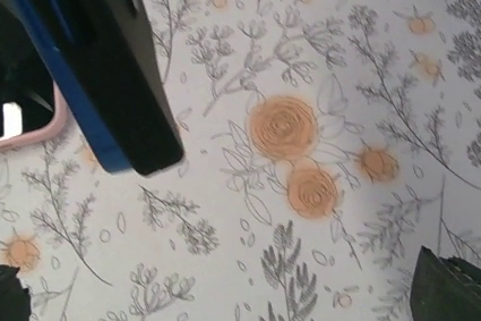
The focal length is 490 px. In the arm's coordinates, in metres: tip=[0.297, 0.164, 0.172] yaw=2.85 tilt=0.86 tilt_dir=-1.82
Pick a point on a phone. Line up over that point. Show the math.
Phone: at (6, 108)
Where the gripper would land: (249, 316)
Gap right in the picture ≈ -0.144 m
Gap up in the picture ≈ 0.115 m
Picture right, in the arm's axes = (cos(yaw), sin(yaw)) = (cos(2.85), sin(2.85)) = (-0.958, 0.287)
Picture up, in the arm's axes = (-sin(yaw), cos(yaw)) = (-0.287, -0.958)
Move = gap right * picture right + gap up * picture up = -0.144 * (-0.958, 0.287) + 0.115 * (-0.287, -0.958) = (0.105, -0.151) m
New position = tip + move = (0.297, 0.164) + (0.105, -0.151) = (0.402, 0.013) m
Length of the move = sqrt(0.105^2 + (-0.151)^2) = 0.184 m
Lined up before the move (within 0.02 m)? 0.184 >= 0.02, so no
